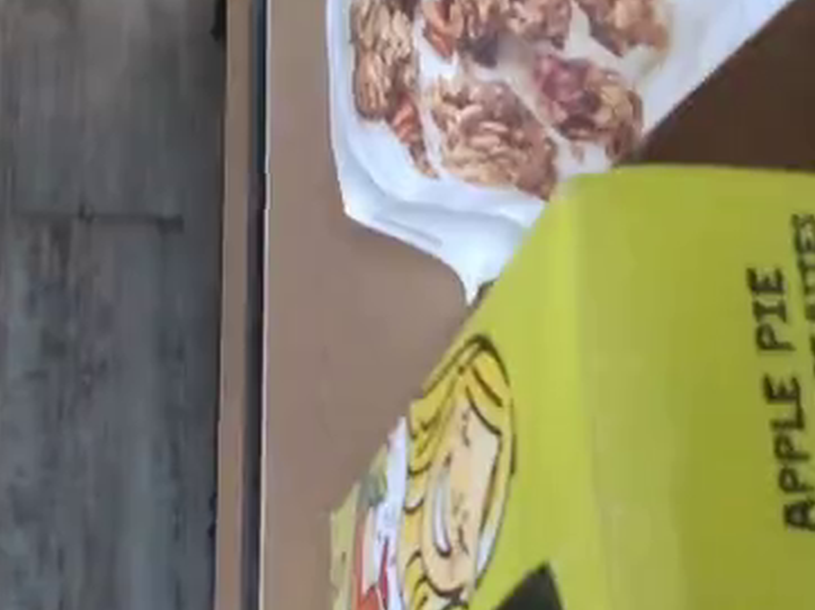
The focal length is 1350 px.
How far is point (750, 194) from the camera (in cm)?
14.4
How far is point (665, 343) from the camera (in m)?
0.14
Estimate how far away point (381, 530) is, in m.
0.23
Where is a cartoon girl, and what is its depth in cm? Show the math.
Pixel: (460, 419)
Endpoints: (447, 609), (468, 342)
Span in the image = sqrt((468 - 447)^2 + (609 - 342)^2) = 268 px
Real span: about 3.5 cm
Depth = focal length * real span / span in the image = 1350 * 3.5 / 268 = 17.6 cm
